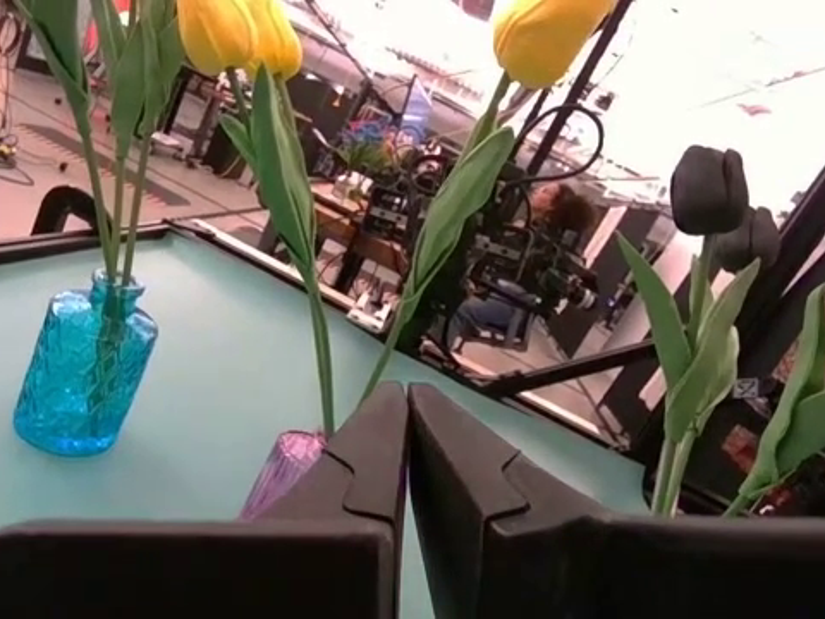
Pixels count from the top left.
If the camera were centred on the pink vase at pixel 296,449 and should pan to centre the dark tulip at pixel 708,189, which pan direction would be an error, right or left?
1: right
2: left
2
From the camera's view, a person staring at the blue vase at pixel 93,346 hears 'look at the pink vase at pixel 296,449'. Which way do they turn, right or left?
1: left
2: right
2
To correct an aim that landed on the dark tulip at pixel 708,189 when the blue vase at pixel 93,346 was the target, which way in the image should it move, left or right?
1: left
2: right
1
